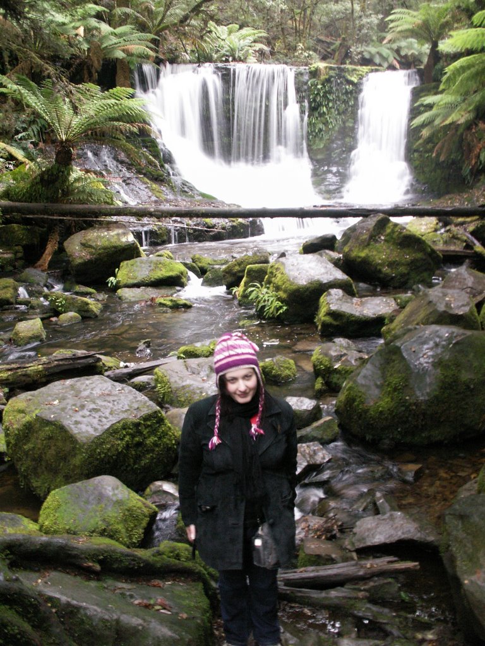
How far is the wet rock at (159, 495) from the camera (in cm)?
362.5
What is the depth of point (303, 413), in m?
4.59
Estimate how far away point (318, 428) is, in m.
4.36
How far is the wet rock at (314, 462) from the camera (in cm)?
399.6
